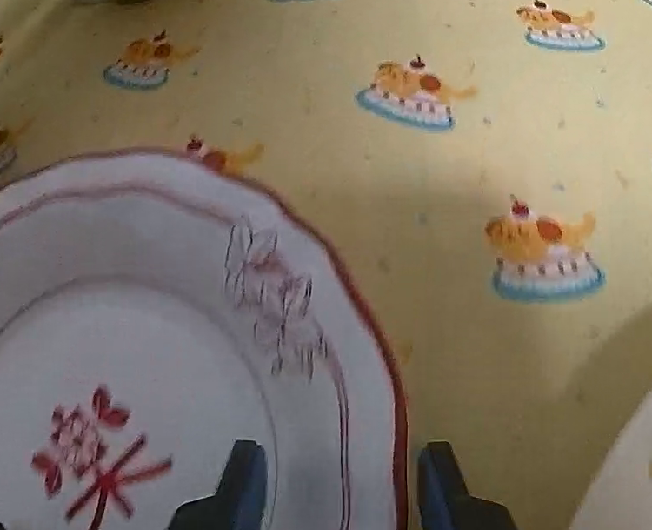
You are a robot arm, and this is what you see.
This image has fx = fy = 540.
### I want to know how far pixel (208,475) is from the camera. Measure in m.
~0.134 metres

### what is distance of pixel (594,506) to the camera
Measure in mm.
~89 millimetres

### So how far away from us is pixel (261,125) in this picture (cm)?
~19.0 centimetres

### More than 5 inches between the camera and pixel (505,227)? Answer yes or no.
Yes

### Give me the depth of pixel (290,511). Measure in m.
~0.123 metres

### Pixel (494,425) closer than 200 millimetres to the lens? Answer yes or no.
Yes

